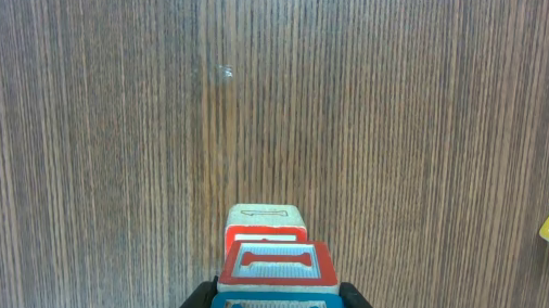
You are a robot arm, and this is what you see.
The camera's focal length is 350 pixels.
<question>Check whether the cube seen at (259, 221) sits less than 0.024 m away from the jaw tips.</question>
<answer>No</answer>
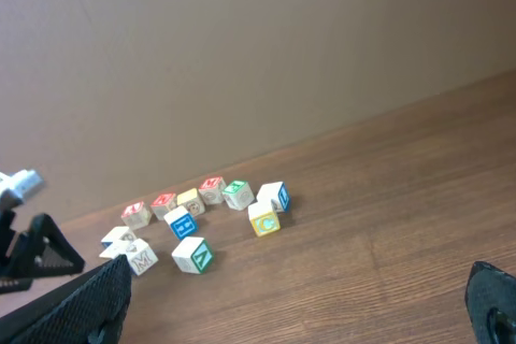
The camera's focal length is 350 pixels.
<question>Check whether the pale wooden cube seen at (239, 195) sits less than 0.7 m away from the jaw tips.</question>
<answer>Yes</answer>
